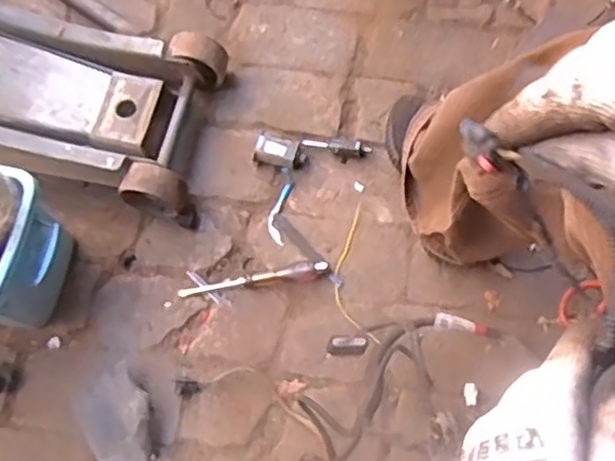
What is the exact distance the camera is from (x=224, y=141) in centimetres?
106.2

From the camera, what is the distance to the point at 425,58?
106.2 centimetres

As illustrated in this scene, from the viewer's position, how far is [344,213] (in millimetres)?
1016

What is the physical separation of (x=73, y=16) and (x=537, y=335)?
852mm

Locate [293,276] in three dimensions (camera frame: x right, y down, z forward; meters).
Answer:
(-0.016, 0.065, 0.968)

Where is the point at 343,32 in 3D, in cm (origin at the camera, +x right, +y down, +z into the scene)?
(5.9, -29.9, 108.6)

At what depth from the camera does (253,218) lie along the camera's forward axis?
1024 mm

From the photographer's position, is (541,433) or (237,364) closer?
(541,433)

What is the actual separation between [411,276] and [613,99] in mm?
714

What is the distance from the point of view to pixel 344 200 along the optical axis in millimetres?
1022

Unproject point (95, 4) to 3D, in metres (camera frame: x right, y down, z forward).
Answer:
(-0.318, -0.342, 1.140)

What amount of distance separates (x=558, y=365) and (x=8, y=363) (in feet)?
2.88

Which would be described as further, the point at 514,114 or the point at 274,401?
the point at 274,401

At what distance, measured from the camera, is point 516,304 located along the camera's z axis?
904mm

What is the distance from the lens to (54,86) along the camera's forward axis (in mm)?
1042

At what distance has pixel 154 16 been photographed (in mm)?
1146

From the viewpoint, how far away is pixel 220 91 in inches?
42.48

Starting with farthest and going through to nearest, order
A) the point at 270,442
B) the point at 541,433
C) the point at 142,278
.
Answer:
the point at 142,278 > the point at 270,442 > the point at 541,433

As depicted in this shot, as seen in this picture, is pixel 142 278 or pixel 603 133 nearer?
pixel 603 133

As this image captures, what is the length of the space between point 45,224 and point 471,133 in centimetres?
74.5

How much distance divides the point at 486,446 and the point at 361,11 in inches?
35.68

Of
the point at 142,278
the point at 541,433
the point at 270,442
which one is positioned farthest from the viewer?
the point at 142,278

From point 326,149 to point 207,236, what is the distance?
21.4 centimetres
